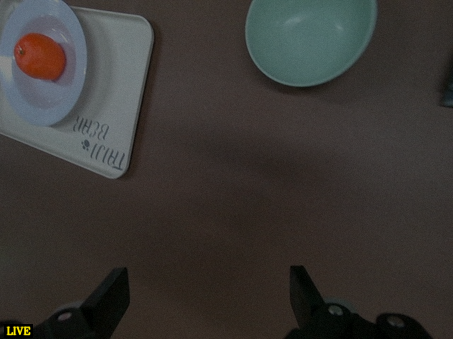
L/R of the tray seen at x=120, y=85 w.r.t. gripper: left
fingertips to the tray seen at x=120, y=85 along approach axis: 31.5 cm
